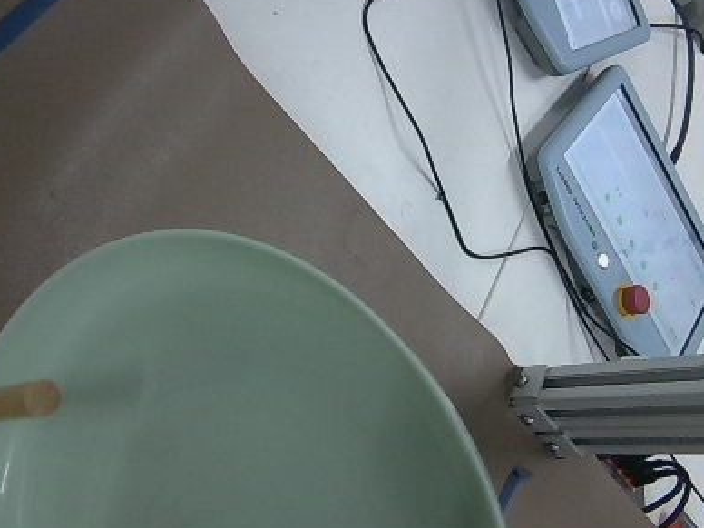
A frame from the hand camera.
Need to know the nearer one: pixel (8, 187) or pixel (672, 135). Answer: pixel (8, 187)
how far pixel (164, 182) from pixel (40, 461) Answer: roughly 188 millimeters
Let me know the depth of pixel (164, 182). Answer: roughly 423 millimeters
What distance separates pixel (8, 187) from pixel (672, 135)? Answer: roughly 846 millimeters
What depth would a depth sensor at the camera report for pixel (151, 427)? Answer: roughly 249 millimeters
